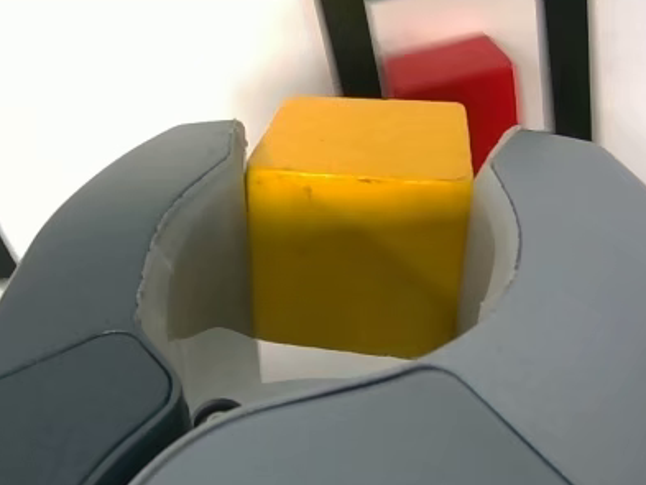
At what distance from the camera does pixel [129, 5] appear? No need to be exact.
24 centimeters
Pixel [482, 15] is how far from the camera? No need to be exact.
24 centimeters
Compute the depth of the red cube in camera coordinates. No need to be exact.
22 centimeters
